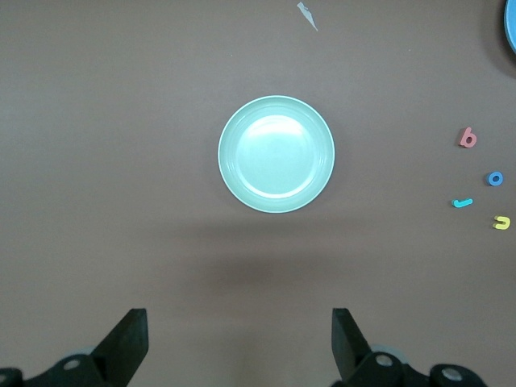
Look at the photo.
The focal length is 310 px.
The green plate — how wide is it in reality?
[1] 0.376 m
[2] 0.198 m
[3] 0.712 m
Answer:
2
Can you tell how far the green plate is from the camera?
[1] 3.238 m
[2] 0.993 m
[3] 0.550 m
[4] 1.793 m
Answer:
3
